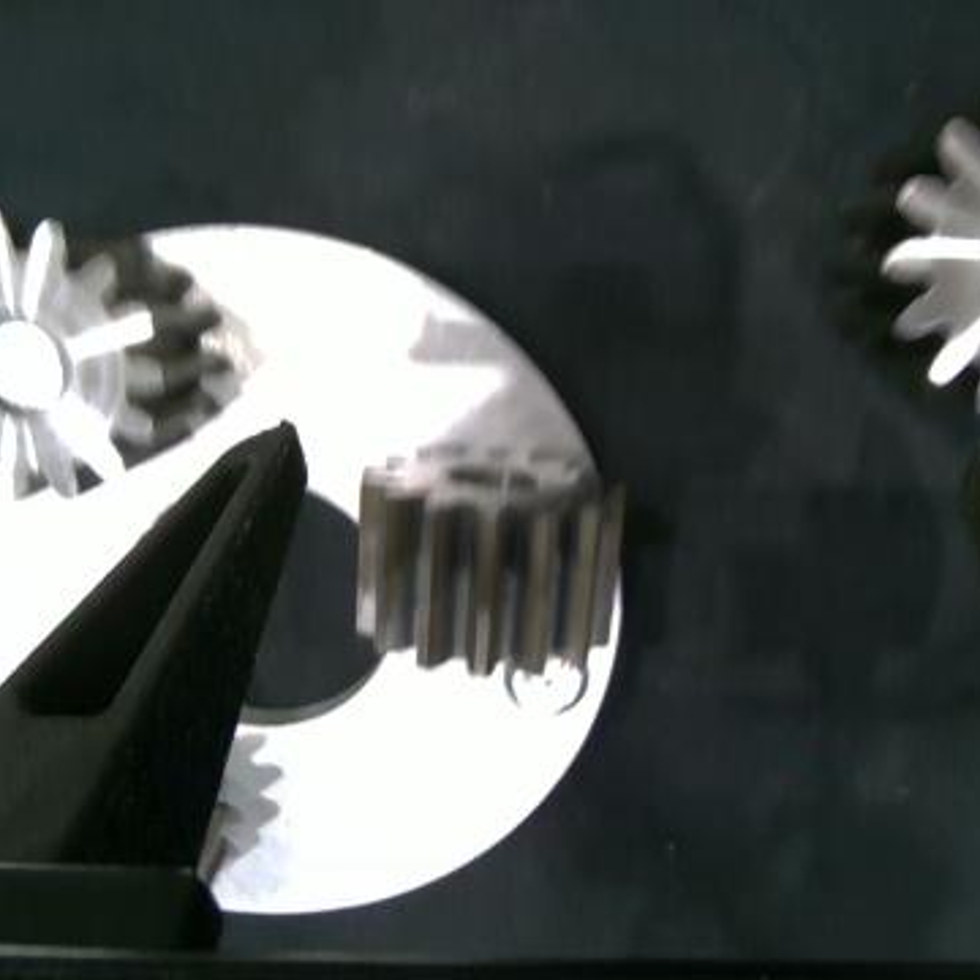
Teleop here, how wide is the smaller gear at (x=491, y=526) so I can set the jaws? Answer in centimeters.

3.8 centimetres

